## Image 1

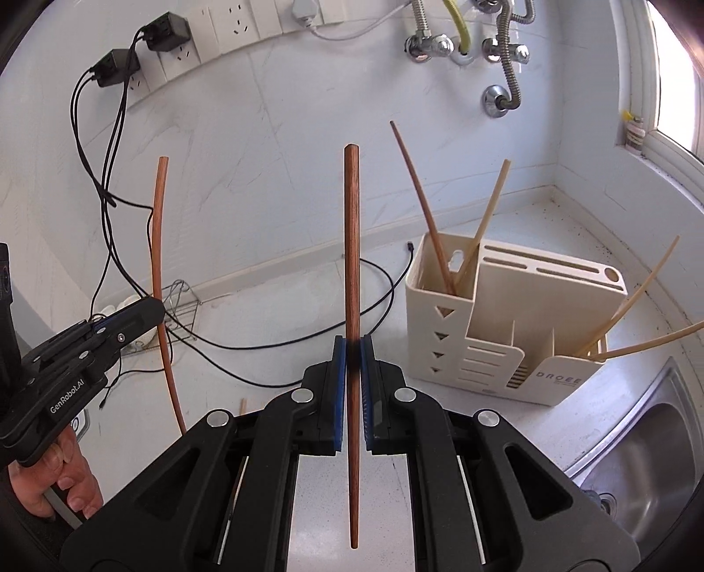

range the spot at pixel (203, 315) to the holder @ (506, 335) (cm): 51
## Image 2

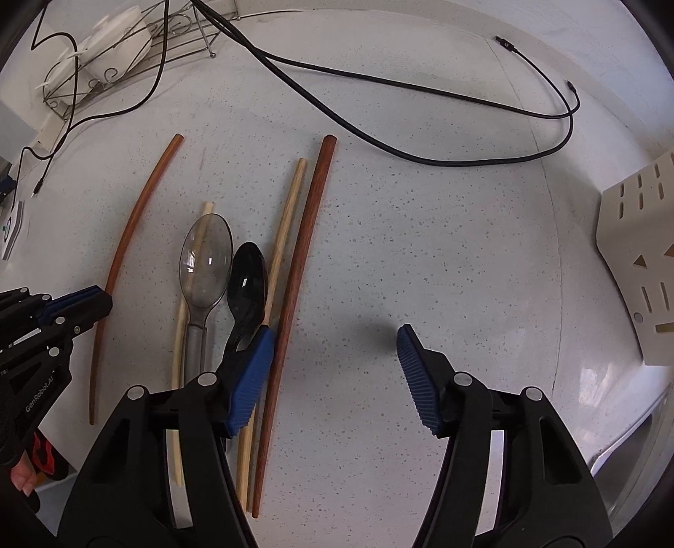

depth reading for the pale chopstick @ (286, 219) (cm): 14
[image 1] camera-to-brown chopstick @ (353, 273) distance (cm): 13
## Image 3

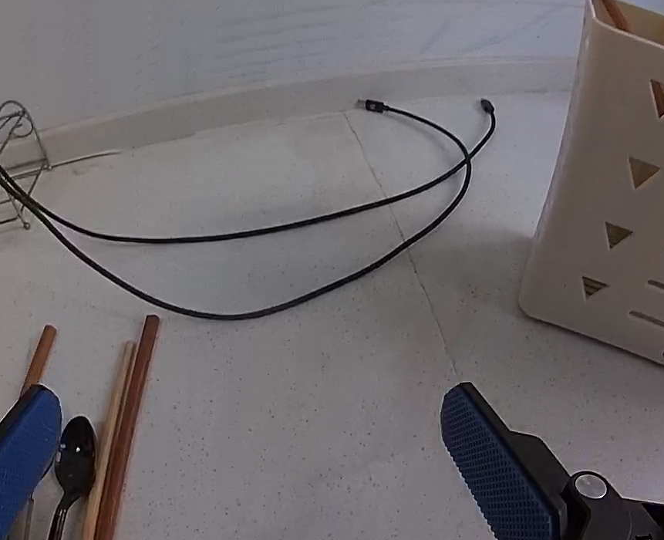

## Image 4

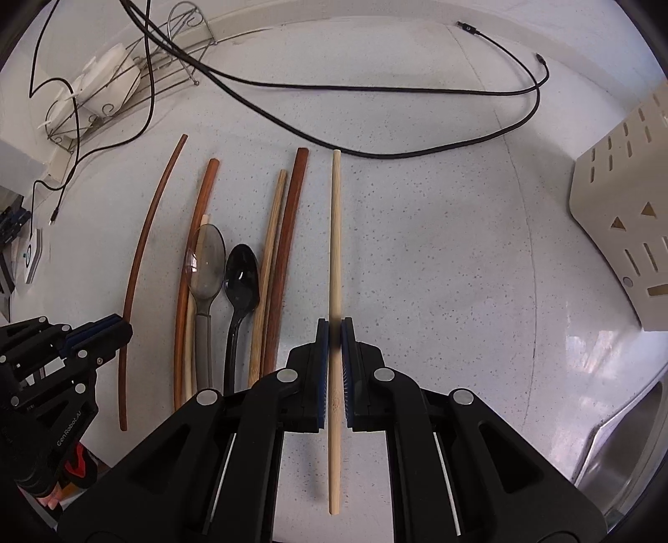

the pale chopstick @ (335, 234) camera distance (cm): 14
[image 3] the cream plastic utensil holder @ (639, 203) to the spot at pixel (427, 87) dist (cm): 30
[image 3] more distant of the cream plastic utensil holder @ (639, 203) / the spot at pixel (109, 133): spot at pixel (109, 133)
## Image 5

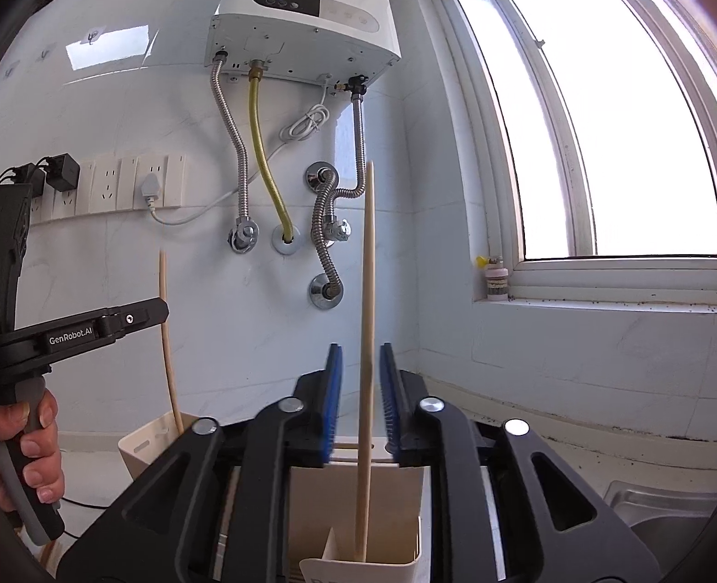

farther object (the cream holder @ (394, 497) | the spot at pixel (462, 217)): spot at pixel (462, 217)
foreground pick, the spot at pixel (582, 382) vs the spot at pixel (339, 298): spot at pixel (582, 382)
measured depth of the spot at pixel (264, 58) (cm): 35
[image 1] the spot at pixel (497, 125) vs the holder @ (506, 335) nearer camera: holder @ (506, 335)
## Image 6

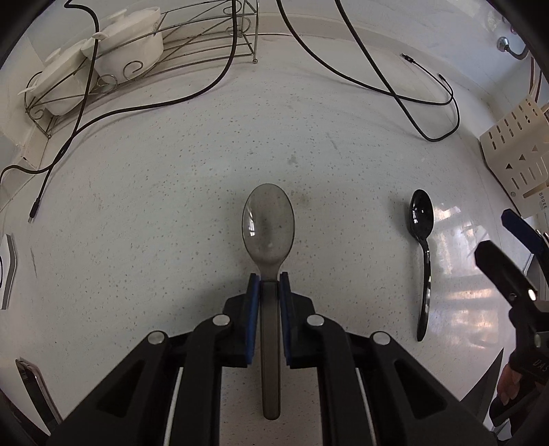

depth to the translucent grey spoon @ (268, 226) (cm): 13
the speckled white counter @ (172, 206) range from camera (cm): 14
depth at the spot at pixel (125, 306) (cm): 12
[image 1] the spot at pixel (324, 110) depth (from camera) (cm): 34
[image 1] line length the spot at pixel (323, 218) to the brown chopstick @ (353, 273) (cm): 35
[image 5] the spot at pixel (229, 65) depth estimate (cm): 34
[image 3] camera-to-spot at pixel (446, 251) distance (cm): 30
